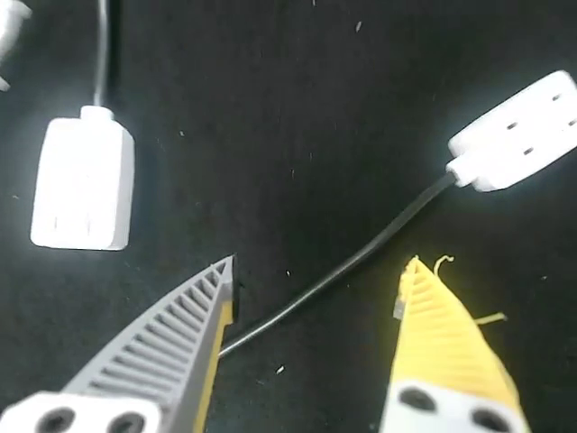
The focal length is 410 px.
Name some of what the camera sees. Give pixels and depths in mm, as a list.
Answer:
- outlet socket [518,134]: 162 mm

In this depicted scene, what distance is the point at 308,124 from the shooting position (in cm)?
18.3

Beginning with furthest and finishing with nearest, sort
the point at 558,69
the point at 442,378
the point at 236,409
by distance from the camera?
the point at 558,69, the point at 236,409, the point at 442,378

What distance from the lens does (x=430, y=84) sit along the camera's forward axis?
0.19 metres

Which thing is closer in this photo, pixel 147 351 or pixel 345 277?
pixel 147 351

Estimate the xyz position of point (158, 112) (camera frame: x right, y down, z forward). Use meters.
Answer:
(-0.053, -0.043, 0.181)

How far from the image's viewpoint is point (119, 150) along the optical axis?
160mm

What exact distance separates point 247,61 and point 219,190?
0.06 m

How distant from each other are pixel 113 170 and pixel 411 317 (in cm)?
11.9

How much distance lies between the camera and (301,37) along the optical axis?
18.9 centimetres

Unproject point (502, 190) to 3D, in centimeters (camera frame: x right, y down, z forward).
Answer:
(9.9, -0.9, 18.2)

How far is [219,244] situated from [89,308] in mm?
59

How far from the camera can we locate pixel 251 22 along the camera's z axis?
18.9 cm

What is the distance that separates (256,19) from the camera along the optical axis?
0.19 m

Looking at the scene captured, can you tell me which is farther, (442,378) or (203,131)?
(203,131)

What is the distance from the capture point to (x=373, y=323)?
0.567 ft

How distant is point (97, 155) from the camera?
15.8 cm

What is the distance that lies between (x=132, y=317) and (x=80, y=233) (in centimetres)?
4.2
